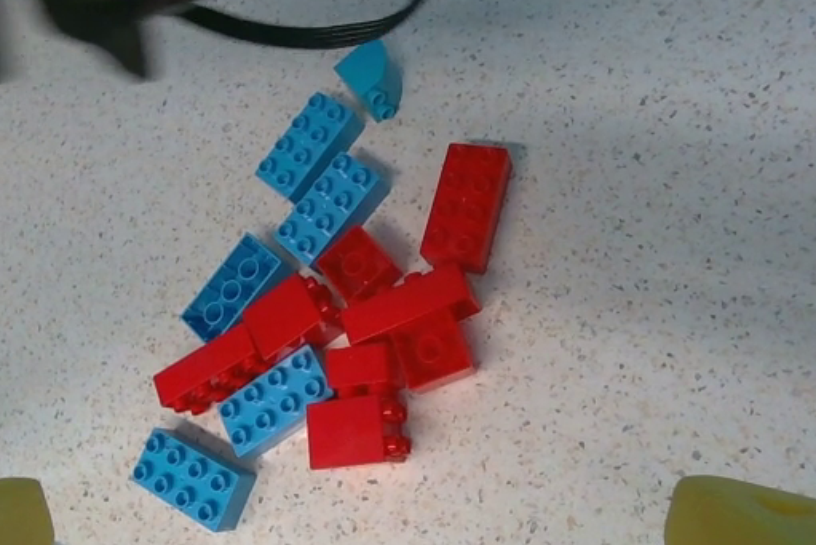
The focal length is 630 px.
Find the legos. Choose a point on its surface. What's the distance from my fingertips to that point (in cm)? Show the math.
Where the fingertips would meet: at (356, 508), depth ≈ 9.3 cm
Legos: at (396, 306), depth ≈ 30.6 cm
Forward = object depth - fingertip depth = 30.6 - 9.3 = 21.3 cm
Right of the fingertips ≈ 2.3 cm
Down from the fingertips ≈ -2.0 cm
Distance = √(forward² + right² + down²) = √(21.3² + 2.3² + (-2.0)²) = 21.5 cm
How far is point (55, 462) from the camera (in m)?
0.40
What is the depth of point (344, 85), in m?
0.39
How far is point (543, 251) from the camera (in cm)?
31.7
